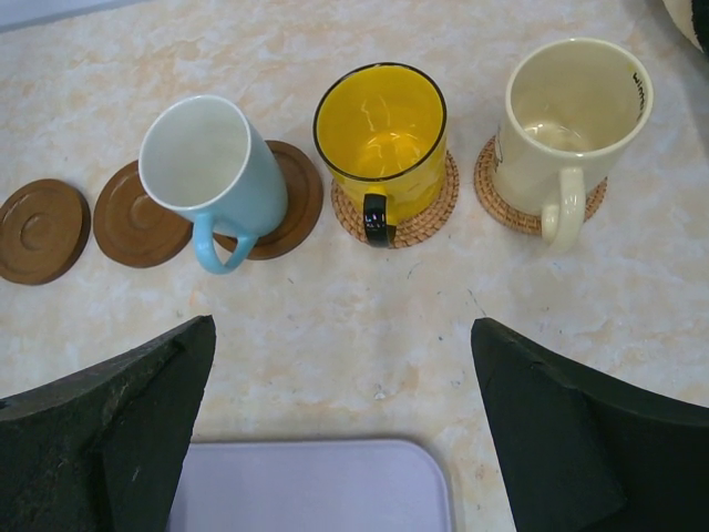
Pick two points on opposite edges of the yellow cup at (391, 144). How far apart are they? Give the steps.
Physical size ~ 10.9 cm
Edges: (352, 72), (426, 206)
Size in the image = sqrt((426 - 352)**2 + (206 - 72)**2) = 153 px
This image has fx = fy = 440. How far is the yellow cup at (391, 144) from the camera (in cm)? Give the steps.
Depth = focal length * physical size / size in the image = 440 * 10.9 / 153 = 31.3 cm
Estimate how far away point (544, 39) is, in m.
0.375
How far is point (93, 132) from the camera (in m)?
0.454
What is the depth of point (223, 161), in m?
0.340
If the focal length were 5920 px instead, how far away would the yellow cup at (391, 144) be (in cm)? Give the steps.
Depth = focal length * physical size / size in the image = 5920 * 10.9 / 153 = 421.8 cm
